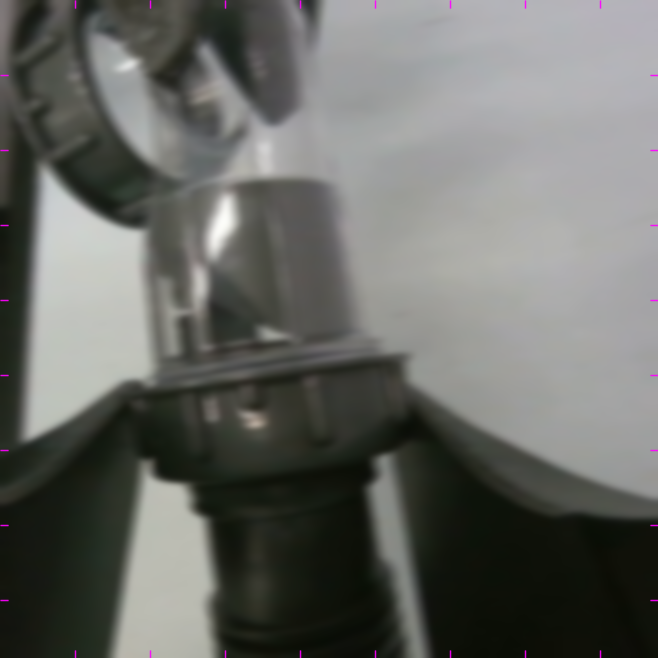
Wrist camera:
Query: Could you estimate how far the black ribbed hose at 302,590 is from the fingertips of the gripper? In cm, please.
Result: 5.5 centimetres.
